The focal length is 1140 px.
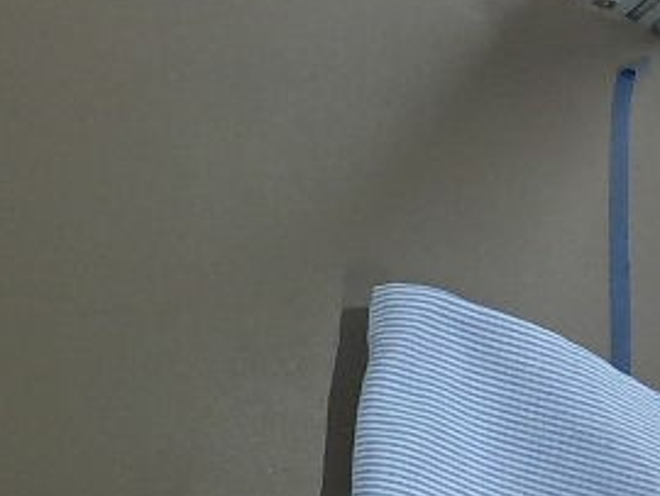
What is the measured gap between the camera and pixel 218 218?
40.3 cm

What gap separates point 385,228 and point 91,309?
126mm

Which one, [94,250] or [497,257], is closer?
[94,250]

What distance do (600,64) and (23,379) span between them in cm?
31.5

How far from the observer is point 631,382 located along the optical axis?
17.73 inches

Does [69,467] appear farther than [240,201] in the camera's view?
No

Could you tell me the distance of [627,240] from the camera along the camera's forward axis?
1.637ft

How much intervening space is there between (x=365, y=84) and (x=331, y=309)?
10.3 centimetres

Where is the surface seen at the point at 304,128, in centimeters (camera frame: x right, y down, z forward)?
(-1.0, -4.6, 44.0)

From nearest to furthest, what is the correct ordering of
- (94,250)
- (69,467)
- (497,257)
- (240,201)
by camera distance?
(69,467), (94,250), (240,201), (497,257)

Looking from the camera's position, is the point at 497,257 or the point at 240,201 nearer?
the point at 240,201

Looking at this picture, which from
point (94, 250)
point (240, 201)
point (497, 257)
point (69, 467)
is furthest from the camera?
point (497, 257)

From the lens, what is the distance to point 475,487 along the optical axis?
1.317 feet

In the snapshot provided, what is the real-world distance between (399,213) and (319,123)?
0.05 meters

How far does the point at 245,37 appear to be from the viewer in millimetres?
446

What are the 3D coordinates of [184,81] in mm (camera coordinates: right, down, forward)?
(-54, -62, 422)

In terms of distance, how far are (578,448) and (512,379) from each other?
0.113ft

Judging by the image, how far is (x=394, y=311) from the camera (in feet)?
1.35

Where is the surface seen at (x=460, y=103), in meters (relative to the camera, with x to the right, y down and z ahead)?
(0.053, -0.059, 0.486)

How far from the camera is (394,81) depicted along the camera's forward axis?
0.47 m

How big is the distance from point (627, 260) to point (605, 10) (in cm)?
12.8

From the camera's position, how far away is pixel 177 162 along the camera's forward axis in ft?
1.33

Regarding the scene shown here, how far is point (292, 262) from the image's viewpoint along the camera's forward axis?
41.1 cm
